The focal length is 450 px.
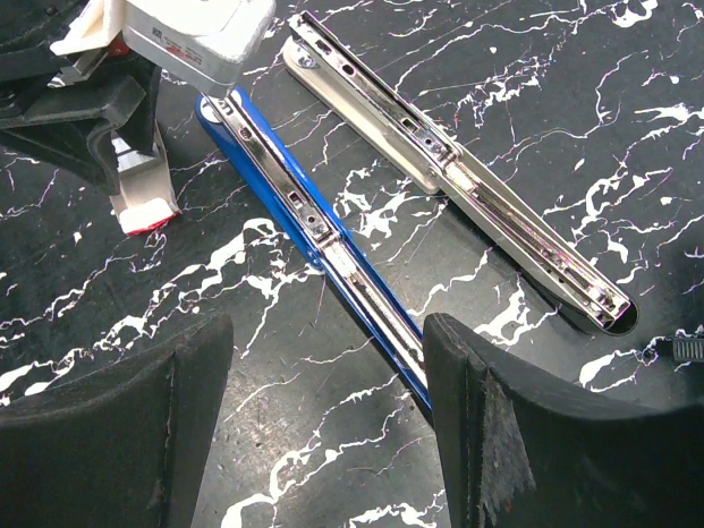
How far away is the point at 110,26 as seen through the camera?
0.160 m

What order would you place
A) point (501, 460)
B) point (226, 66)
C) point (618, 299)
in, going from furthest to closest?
point (618, 299)
point (226, 66)
point (501, 460)

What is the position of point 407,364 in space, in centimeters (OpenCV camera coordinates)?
(3.2, 5.7, 25.3)

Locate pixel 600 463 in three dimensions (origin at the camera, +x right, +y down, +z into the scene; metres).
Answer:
(0.030, 0.024, 0.053)

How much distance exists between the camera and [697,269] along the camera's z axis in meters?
0.279

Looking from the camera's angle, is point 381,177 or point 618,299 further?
point 381,177

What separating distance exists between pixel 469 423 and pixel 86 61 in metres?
0.186

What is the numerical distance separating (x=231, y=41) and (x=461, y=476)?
5.97 inches

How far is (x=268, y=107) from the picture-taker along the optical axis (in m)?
0.314

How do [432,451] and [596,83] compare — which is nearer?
[432,451]

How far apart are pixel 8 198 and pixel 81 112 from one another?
180mm

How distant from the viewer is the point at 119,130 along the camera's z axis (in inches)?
10.89

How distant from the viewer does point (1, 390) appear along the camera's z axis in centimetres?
27.7

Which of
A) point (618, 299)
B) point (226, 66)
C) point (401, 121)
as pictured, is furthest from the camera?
point (401, 121)

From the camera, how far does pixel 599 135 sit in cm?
30.1

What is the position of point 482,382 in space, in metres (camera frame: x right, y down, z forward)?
(0.027, 0.024, 0.091)

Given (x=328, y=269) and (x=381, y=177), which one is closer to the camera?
(x=328, y=269)

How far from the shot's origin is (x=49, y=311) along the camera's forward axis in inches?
11.33

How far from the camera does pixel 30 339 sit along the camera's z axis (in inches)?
11.18

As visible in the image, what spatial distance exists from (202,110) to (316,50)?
0.088 m

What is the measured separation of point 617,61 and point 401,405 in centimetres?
28.0

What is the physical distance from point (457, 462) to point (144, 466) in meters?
0.072

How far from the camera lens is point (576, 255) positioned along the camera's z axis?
26.1cm
